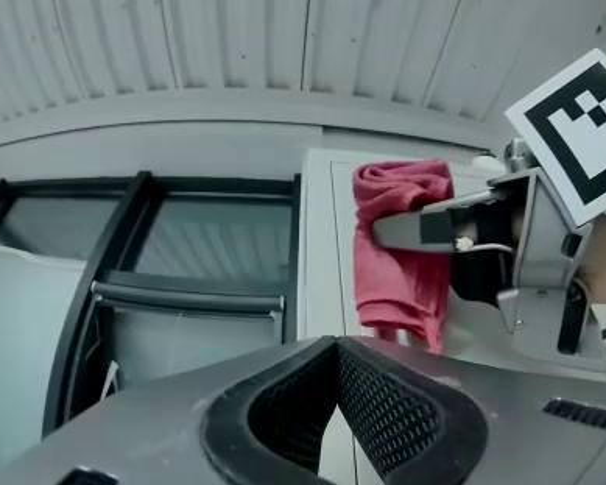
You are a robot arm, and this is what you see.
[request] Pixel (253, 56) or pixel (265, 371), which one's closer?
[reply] Pixel (265, 371)
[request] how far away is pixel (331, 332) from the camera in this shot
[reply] 185 millimetres
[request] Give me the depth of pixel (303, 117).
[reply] 1107 millimetres
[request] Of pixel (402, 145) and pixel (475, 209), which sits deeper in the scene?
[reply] Pixel (402, 145)
